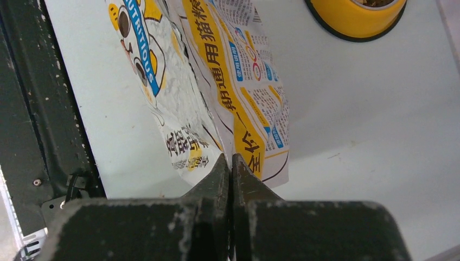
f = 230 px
<question>Say whether the yellow double bowl at column 358, row 23 is less than 0.3 meters from the pincer tips. Format: JSON</question>
<answer>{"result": false}</answer>
